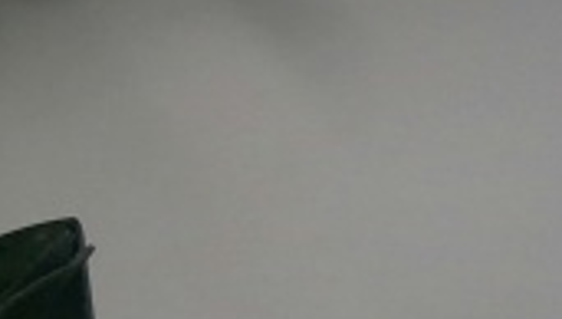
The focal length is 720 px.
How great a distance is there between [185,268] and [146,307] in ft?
0.068

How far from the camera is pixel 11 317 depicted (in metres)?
0.073

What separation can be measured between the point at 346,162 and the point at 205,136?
68 millimetres

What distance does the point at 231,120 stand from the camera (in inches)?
13.26

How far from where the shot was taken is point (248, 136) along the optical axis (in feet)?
1.067

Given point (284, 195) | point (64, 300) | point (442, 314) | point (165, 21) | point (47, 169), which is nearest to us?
point (64, 300)

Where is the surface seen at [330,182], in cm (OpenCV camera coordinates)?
(2.1, 1.0, 29.4)

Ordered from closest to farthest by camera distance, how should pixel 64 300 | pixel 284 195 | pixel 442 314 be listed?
pixel 64 300
pixel 442 314
pixel 284 195

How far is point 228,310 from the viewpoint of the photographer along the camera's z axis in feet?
0.830

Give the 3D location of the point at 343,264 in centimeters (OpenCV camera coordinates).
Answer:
(2.3, 3.9, 25.9)

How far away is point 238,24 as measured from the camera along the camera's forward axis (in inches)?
15.78

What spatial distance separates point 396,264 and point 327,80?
0.122 metres

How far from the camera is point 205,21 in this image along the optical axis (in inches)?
16.04

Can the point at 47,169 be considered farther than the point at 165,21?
No

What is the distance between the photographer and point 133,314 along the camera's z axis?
0.259 meters

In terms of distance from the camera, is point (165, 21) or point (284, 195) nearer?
point (284, 195)

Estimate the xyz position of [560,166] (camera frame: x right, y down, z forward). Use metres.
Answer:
(0.113, 0.003, 0.279)

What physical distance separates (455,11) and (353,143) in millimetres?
117

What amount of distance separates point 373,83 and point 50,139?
151 millimetres

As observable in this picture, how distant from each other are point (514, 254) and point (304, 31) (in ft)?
0.607

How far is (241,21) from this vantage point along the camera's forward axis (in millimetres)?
402

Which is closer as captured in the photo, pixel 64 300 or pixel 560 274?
pixel 64 300

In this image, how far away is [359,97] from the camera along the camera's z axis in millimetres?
335
